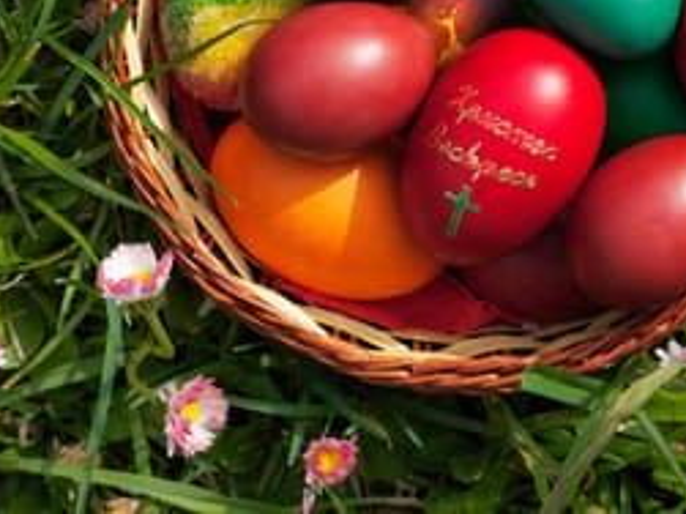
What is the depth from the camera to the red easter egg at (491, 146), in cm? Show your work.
Edges: (503, 30), (503, 252)
True size across the line of sight: about 6.3 cm
Size in pixels = 252 - 30 = 222 px
Focal length: about 2620 px
Depth = focal length * true size / size in pixels = 2620 * 6.3 / 222 = 74.4 cm
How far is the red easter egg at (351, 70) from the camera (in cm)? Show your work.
Edges: (242, 80), (433, 80)
True size across the line of sight: about 5.3 cm
Size in pixels = 433 - 242 = 191 px
Depth = focal length * true size / size in pixels = 2620 * 5.3 / 191 = 72.7 cm
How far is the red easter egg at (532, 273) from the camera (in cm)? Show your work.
Edges: (462, 279), (561, 227)
True size across the line of sight: about 3.3 cm
Size in pixels = sqrt((561 - 462)^2 + (279 - 227)^2) = 112 px
Depth = focal length * true size / size in pixels = 2620 * 3.3 / 112 = 77.2 cm
